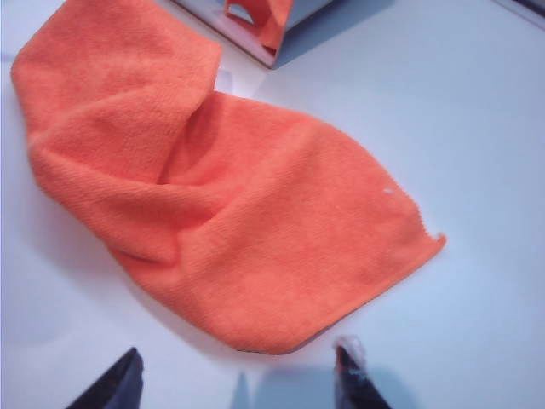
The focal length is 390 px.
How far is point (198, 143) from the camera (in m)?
0.25
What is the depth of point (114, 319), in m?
0.21
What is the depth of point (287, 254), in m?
0.23
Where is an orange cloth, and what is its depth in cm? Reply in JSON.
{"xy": [244, 212], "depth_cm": 21.6}
